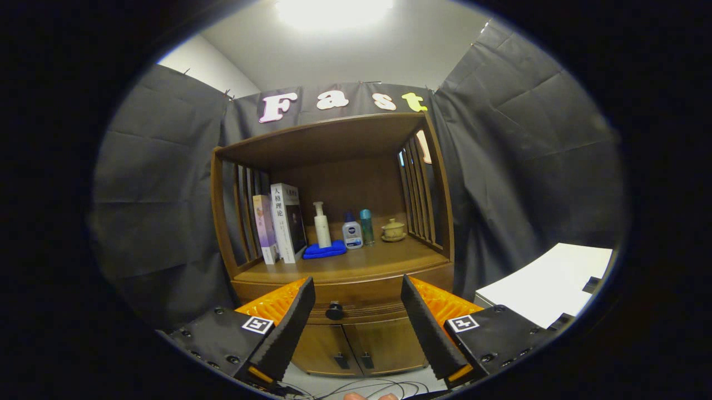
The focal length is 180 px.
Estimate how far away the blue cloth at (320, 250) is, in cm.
55.3
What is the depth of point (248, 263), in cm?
43.7
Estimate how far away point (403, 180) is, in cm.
68.1
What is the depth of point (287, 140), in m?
0.41
